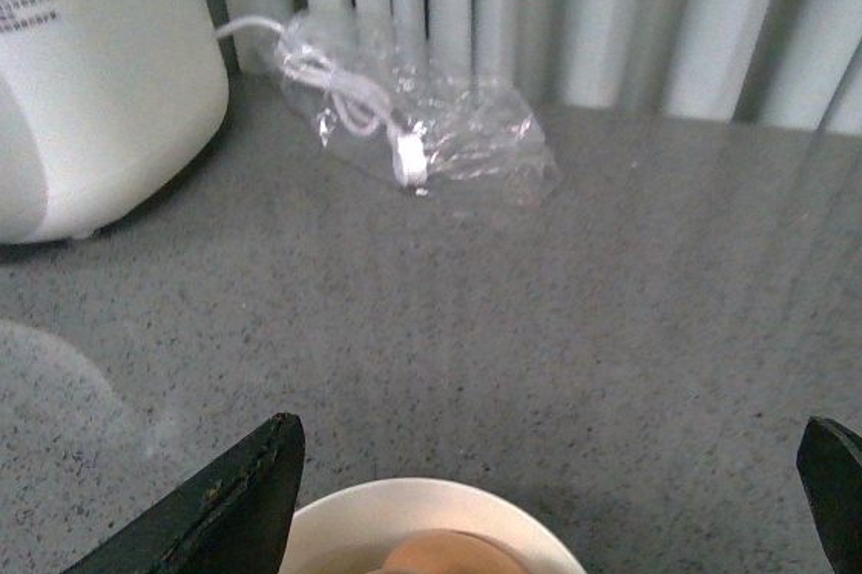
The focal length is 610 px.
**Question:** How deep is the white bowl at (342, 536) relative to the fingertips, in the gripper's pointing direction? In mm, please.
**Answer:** 51 mm

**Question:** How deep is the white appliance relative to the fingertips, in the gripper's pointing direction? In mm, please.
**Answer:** 238 mm

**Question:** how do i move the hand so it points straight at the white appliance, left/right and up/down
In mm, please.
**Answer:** left 197 mm; up 11 mm

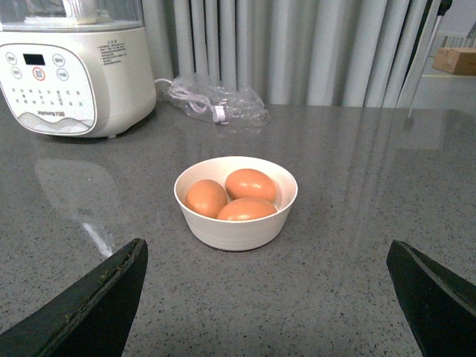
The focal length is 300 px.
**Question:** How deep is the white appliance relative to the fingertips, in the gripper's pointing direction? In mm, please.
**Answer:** 356 mm

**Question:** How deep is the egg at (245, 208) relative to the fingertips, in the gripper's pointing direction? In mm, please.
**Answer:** 138 mm

